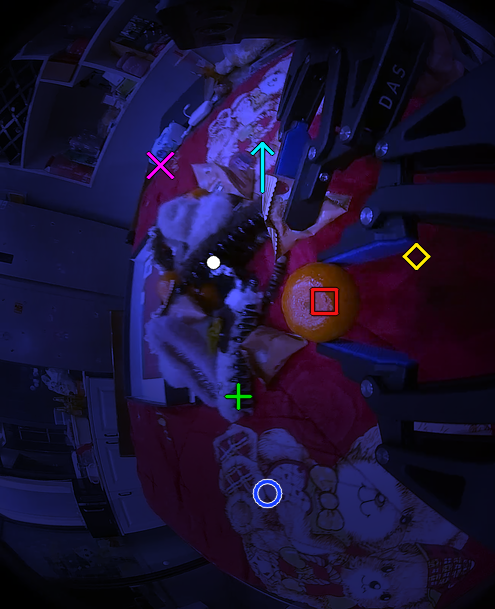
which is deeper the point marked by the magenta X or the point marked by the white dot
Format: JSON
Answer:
{"value": "point marked by the magenta X"}
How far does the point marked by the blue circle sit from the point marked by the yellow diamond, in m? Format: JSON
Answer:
{"value_m": 0.245}
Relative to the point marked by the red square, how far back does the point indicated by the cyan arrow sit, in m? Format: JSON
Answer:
{"value_m": 0.161}
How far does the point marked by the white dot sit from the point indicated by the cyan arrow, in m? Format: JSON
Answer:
{"value_m": 0.187}
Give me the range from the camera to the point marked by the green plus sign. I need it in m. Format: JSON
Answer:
{"value_m": 0.196}
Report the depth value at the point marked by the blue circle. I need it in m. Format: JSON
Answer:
{"value_m": 0.174}
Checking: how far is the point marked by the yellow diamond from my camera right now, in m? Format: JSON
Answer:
{"value_m": 0.129}
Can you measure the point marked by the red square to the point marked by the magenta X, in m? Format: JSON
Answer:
{"value_m": 0.801}
